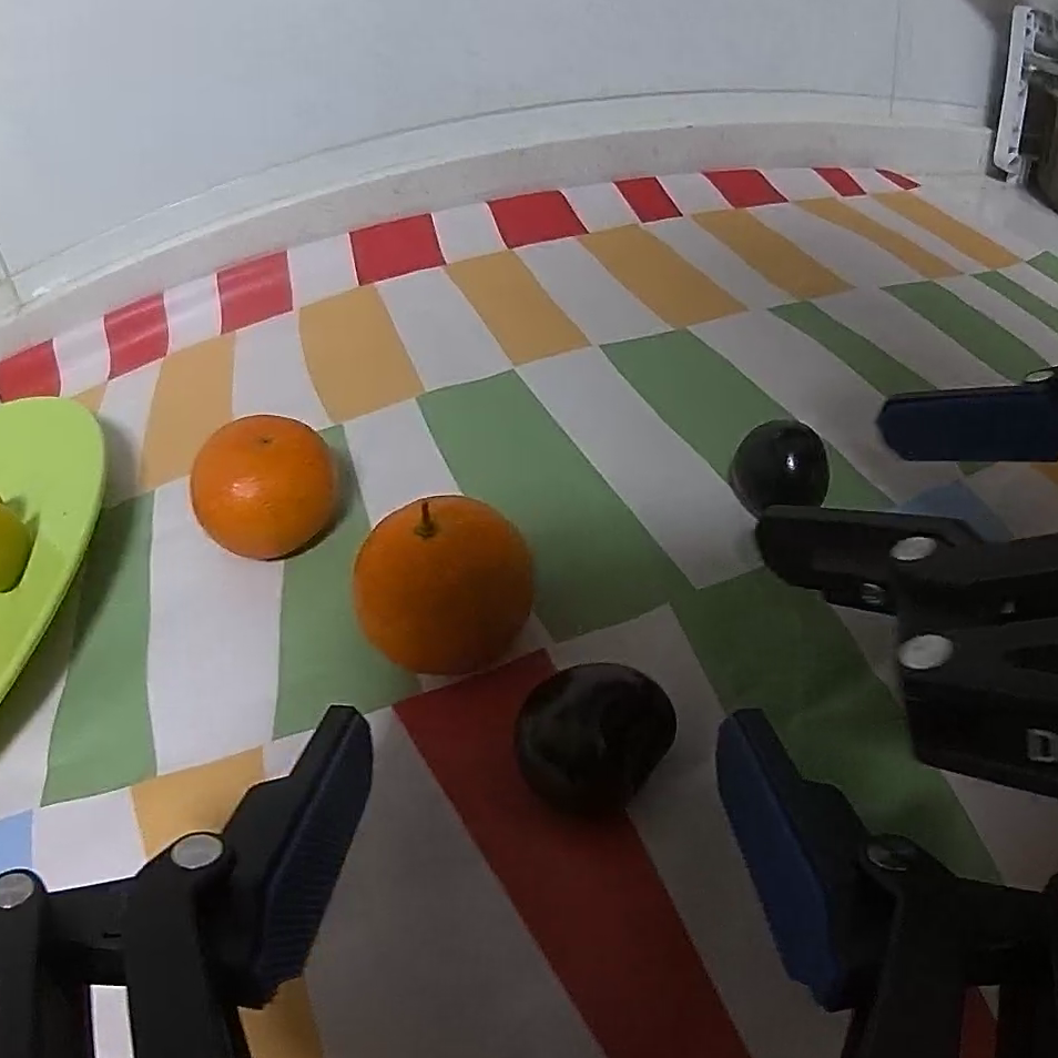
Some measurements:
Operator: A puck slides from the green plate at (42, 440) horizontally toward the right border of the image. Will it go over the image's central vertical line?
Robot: yes
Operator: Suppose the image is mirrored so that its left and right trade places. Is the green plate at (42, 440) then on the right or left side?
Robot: right
